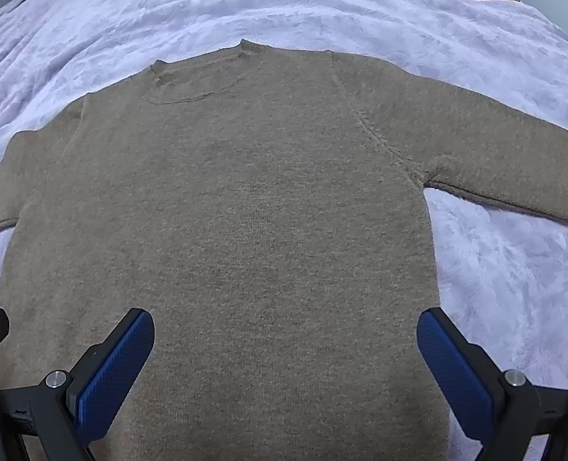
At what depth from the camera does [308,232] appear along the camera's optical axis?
0.219m

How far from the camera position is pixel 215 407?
0.165 meters

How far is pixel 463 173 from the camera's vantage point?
22.8cm

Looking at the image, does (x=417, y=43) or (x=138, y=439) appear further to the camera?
(x=417, y=43)

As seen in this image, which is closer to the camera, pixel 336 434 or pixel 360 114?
pixel 336 434

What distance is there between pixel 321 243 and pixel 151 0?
0.633m

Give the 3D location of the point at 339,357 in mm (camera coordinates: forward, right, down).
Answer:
(174, 33, 76)

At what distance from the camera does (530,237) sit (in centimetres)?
19.6

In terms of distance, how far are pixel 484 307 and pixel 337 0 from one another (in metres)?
0.433

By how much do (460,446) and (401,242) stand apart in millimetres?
147

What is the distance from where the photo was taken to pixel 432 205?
0.225 m

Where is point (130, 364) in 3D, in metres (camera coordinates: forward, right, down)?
(0.093, -0.053, 0.047)

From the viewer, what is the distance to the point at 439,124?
0.845 ft

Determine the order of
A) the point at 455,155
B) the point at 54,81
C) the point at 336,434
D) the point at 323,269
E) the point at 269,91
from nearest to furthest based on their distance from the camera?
the point at 336,434 < the point at 323,269 < the point at 455,155 < the point at 269,91 < the point at 54,81

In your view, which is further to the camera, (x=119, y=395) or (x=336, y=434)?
(x=336, y=434)

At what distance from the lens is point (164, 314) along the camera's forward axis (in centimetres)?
19.7

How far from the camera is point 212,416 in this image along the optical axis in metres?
0.162

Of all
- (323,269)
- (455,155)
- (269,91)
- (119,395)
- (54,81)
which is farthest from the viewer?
(54,81)

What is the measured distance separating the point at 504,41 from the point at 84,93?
603 mm

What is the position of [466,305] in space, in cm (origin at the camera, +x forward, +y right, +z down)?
(18.2, 12.2, 5.1)

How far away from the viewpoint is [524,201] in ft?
0.678

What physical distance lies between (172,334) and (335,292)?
4.31 inches

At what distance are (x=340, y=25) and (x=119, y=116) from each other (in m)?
0.297
